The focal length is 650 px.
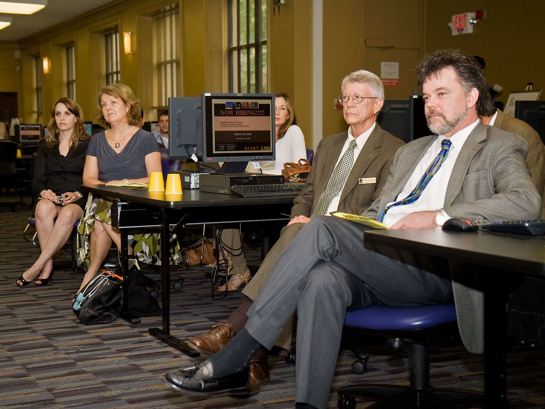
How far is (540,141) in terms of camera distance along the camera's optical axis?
290 centimetres

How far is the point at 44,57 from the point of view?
15664mm

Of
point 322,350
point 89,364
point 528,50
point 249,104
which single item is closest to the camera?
point 322,350

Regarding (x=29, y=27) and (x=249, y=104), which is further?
(x=29, y=27)

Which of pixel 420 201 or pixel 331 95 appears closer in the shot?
pixel 420 201

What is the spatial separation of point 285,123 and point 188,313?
1.66 metres

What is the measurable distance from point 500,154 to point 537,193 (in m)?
0.19

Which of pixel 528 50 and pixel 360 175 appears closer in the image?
pixel 360 175

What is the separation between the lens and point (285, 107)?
15.3 ft

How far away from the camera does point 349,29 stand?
7.68 m

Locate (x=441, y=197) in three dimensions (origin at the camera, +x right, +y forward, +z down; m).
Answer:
(0.56, 2.16, -0.02)

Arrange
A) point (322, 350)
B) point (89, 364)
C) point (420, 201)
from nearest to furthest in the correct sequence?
1. point (322, 350)
2. point (420, 201)
3. point (89, 364)

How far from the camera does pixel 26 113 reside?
17172 millimetres

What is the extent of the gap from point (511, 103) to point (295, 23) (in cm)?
277

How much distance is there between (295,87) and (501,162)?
5644 mm

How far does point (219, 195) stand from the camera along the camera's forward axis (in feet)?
10.3

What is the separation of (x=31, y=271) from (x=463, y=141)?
326 centimetres

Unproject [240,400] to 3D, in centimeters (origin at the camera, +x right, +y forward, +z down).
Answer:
(-12, 236, 71)

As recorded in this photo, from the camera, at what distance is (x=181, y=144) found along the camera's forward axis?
3602mm

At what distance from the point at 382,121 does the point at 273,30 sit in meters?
4.53

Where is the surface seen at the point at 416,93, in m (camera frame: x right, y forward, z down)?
(0.84, 3.80, -0.65)

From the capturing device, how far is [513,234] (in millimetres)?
1535

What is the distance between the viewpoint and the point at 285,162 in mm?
4477
